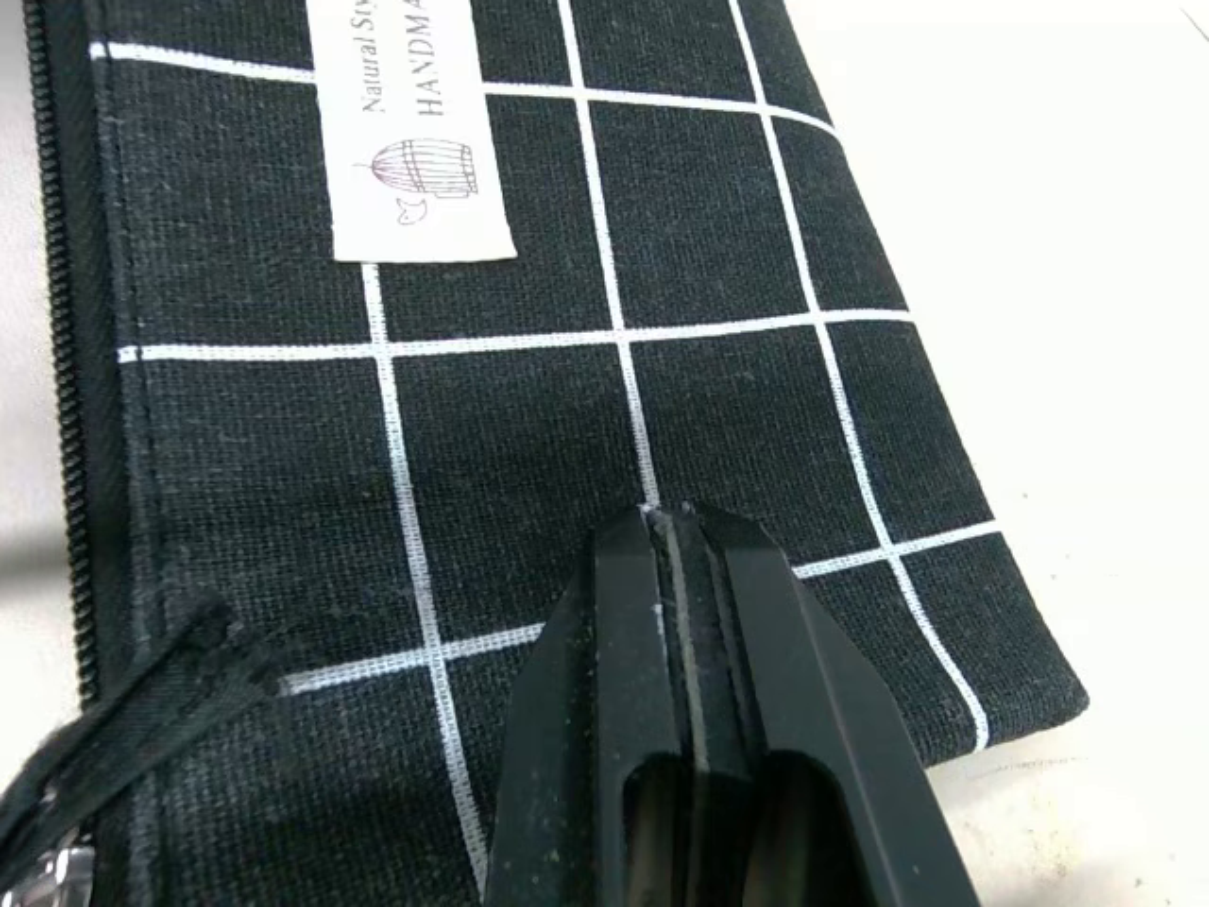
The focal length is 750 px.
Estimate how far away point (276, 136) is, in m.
0.102
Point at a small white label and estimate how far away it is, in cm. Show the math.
Position in the image: (408, 152)
Edge pixels: (324, 138), (487, 120)
Size in the image = sqrt((487 - 324)^2 + (138 - 120)^2) = 164 px
True size ≈ 2.4 cm
Depth = focal length * true size / size in the image = 750 * 2.4 / 164 = 11.0 cm
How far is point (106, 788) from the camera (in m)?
0.074
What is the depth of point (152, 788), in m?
0.074
